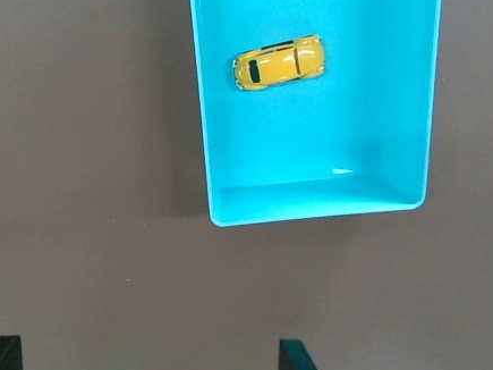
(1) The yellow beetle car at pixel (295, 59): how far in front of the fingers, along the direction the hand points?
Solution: The gripper's remaining advance to be level with the yellow beetle car at pixel (295, 59) is 360 mm.
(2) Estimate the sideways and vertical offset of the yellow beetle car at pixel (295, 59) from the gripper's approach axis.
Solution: To center the yellow beetle car at pixel (295, 59) on the tool axis, the gripper moves 143 mm to the right and 168 mm up.
